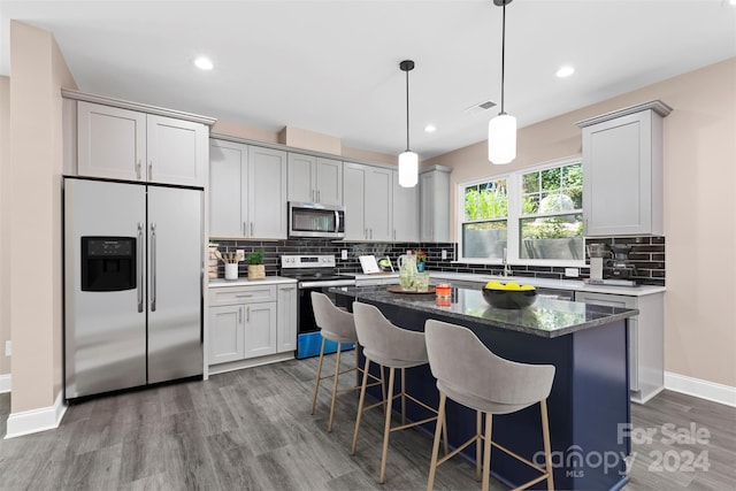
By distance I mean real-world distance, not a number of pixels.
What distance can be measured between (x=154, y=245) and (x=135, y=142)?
0.90 m

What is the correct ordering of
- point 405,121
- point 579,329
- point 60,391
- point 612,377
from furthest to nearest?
point 405,121 → point 60,391 → point 612,377 → point 579,329

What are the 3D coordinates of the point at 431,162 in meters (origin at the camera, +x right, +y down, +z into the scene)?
(1.03, -1.33, 5.58)

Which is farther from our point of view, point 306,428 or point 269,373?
point 269,373

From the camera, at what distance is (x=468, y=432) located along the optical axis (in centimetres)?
197

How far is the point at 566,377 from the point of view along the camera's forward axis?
1541mm

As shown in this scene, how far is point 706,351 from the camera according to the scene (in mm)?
2799

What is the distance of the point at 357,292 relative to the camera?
2518mm

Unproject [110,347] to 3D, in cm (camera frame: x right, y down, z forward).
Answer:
(-208, 83, 281)

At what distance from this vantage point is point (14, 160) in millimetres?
2260

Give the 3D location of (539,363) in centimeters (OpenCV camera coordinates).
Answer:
(81, 56, 164)

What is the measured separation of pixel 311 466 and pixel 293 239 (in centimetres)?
292

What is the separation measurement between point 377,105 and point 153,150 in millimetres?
2142

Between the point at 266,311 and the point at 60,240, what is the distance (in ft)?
5.88

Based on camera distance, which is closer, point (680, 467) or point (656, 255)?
point (680, 467)

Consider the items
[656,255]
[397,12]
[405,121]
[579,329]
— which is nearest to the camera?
[579,329]

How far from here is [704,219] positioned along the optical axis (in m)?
2.82

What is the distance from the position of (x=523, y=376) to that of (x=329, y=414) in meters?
1.65

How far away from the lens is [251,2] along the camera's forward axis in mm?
2121

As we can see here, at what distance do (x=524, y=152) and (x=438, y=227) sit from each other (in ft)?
4.97

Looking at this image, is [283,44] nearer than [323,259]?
Yes

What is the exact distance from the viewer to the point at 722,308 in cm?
273

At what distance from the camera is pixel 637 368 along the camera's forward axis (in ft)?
8.95
